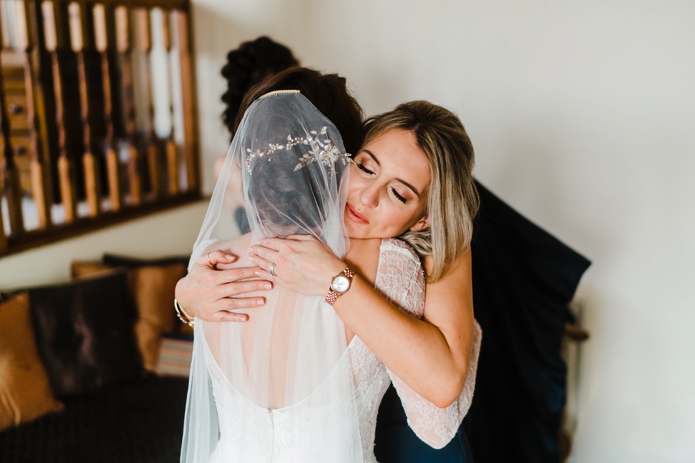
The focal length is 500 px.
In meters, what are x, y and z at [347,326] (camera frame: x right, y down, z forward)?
(0.00, 0.18, 0.96)

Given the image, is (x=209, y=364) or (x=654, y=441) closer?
(x=209, y=364)

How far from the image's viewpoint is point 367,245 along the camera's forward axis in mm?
1065

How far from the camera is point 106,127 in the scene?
9.21 ft

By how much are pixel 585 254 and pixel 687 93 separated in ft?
2.58

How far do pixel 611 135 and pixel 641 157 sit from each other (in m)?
0.15

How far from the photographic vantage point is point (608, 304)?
7.75ft

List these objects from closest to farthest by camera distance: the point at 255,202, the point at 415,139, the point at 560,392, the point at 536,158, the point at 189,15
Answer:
the point at 255,202, the point at 415,139, the point at 560,392, the point at 536,158, the point at 189,15

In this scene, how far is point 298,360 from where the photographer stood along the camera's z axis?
94 cm

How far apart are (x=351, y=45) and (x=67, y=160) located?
5.02 ft

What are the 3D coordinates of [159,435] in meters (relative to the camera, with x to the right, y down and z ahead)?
(-0.76, 0.82, 2.03)

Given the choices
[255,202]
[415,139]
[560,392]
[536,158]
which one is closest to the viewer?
[255,202]

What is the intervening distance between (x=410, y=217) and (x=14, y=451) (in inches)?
69.2

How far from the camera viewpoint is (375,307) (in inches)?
36.0

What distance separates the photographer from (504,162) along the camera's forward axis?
2443mm

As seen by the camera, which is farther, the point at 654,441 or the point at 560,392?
the point at 654,441

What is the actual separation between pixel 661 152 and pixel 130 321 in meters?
2.51

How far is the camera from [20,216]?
7.09ft

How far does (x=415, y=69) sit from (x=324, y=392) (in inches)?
77.3

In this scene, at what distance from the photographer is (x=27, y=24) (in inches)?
83.8

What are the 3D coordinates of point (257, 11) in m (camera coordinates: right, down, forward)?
(-0.52, -1.27, 2.92)

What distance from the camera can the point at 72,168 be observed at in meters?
2.42

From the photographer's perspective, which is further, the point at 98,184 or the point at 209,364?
the point at 98,184
